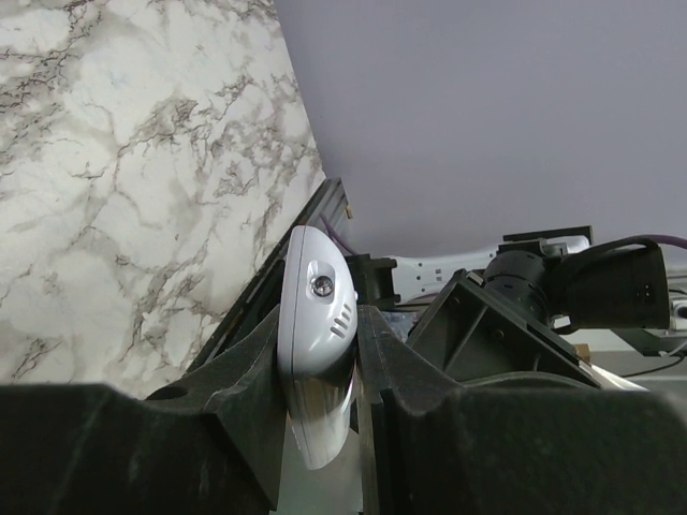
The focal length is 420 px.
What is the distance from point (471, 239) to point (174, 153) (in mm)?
605

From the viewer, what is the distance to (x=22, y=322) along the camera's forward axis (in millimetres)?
264

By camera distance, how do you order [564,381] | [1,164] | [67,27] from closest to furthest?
1. [564,381]
2. [1,164]
3. [67,27]

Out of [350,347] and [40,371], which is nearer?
[350,347]

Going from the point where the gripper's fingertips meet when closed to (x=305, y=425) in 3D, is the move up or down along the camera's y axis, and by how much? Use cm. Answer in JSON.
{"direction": "down", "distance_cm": 2.9}

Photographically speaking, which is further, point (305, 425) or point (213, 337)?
point (213, 337)

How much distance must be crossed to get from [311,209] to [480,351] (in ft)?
1.706

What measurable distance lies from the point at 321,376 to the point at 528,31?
0.696m

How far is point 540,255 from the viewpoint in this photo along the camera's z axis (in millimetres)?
347

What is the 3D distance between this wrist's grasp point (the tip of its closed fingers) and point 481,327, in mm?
121

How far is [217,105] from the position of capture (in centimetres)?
48.5

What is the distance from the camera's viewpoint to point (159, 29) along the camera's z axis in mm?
404

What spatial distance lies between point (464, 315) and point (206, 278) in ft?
0.964

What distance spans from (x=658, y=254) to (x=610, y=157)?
52.0cm

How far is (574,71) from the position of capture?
25.20 inches

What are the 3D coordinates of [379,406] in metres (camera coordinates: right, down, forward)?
(0.005, 0.023, 0.066)

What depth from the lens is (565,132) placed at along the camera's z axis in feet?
2.270

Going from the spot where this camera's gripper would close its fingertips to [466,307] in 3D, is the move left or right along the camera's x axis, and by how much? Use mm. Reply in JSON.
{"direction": "right", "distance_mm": 74}

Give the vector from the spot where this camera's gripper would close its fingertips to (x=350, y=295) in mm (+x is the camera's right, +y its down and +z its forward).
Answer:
(7, -10, -32)

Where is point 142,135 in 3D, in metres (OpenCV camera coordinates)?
(-0.183, -0.113, 0.373)

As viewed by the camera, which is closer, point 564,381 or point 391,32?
point 564,381

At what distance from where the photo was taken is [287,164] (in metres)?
0.642

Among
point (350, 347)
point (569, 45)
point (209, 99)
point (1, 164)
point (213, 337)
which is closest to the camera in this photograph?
point (350, 347)

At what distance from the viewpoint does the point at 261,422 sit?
0.085m

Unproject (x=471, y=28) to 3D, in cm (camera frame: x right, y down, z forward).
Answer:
(19.1, -35.8, 63.6)

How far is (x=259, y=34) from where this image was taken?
593 millimetres

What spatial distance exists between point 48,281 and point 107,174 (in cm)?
9.9
